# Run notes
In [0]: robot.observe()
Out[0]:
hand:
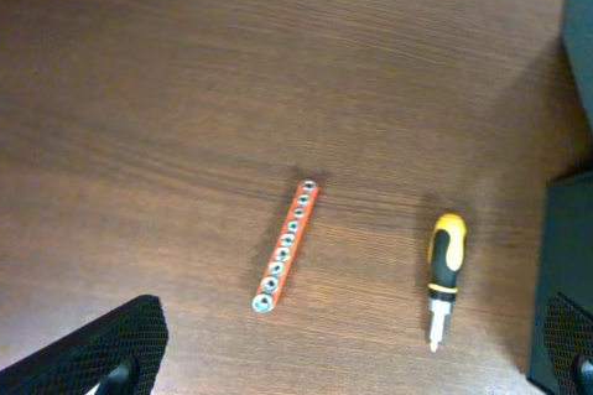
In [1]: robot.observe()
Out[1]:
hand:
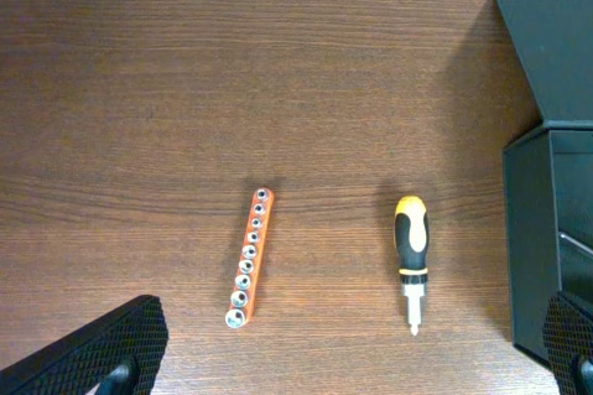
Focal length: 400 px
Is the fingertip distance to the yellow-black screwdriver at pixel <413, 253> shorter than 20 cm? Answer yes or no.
no
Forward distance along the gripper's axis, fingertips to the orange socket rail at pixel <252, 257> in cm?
21.0
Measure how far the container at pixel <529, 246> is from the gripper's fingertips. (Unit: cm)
27.7
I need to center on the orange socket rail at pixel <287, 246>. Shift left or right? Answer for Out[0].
left
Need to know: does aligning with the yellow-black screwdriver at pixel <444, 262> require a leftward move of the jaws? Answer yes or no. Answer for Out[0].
no
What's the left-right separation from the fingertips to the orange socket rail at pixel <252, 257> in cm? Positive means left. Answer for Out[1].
+9.2
